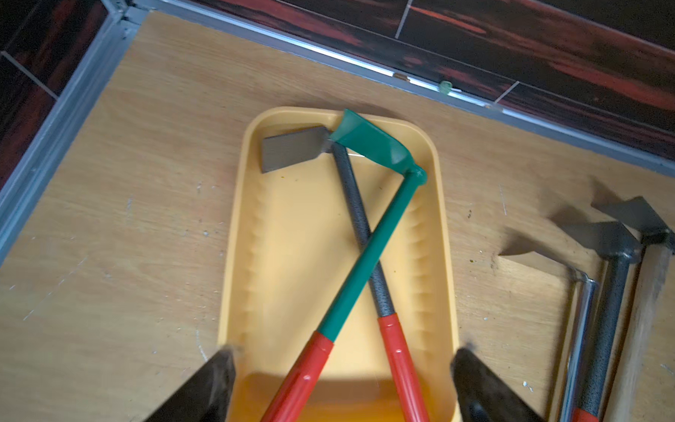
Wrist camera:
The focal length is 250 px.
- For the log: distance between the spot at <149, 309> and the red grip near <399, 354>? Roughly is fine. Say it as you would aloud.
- Thirty centimetres
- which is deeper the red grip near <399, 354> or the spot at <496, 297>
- The spot at <496, 297>
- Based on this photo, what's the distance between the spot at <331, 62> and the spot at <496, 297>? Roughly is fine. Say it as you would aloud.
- Forty-four centimetres
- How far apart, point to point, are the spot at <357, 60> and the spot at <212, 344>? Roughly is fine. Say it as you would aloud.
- Forty-seven centimetres
